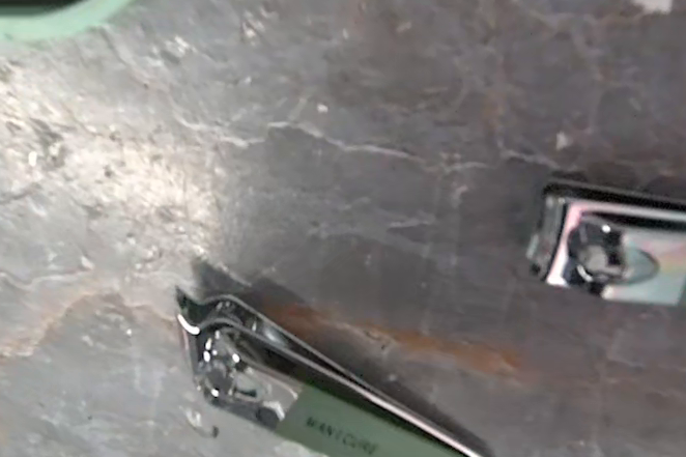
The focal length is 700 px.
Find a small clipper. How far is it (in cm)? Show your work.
Location: (264, 376)
Edge pixels: (300, 445), (346, 371)
Size in the image = √((346 − 300)² + (445 − 371)²) = 87 px
Actual size ≈ 1.5 cm
Depth = focal length × actual size ÷ size in the image = 700 × 1.5 ÷ 87 = 12.1 cm
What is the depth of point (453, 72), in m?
0.10
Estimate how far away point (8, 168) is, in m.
0.12
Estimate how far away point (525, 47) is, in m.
0.10
